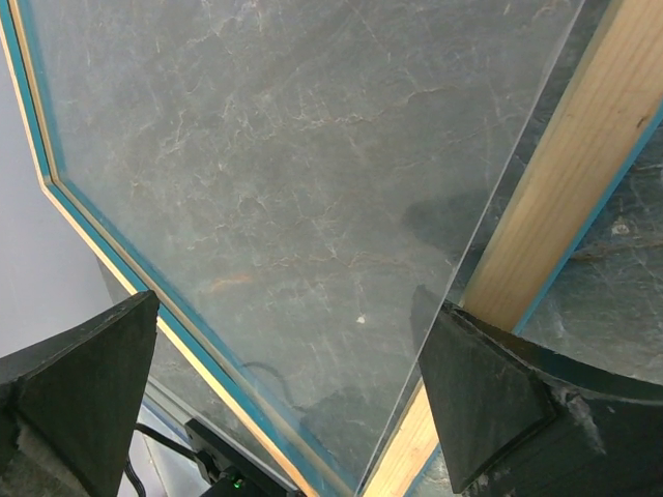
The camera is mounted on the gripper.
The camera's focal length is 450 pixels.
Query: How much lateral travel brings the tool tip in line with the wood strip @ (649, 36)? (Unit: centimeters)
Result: Right by 6.6 cm.
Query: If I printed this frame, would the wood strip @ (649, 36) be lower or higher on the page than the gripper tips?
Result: Higher.
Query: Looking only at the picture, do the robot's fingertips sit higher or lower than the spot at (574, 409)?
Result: Higher.
